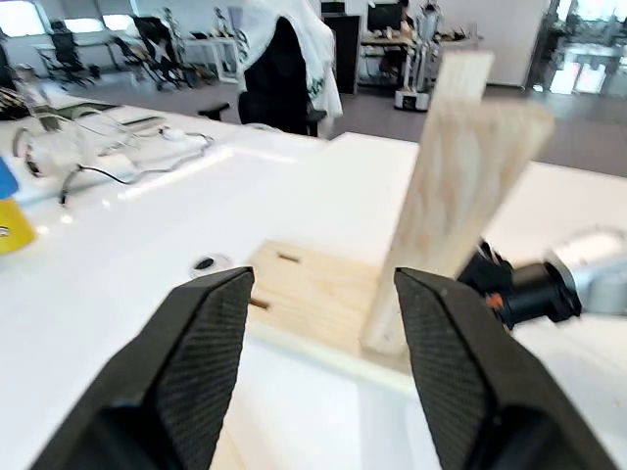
Q1. Tell me the distance between the spot at pixel 128,154 and the spot at pixel 322,296. In cm, please. Leave out the unit.
A1. 61.4

Q2. How far is the spot at pixel 197,331 from me, looking through this camera (cm)? Leave out the unit.
A2. 6.2

Q3. What distance separates the spot at pixel 507,305 from the camera (cm)? Leave out the unit.
A3. 24.2

Q4. Under 49 centimeters from the camera, the spot at pixel 608,385? (Y/N)
A4. Y.

Q5. Is the spot at pixel 128,154 set back farther from the camera than the spot at pixel 55,179? (Y/N)
A5. Y.

Q6. In this picture, how far from the camera is the spot at pixel 322,296 (cm)? Leave out the unit.
A6. 32.6

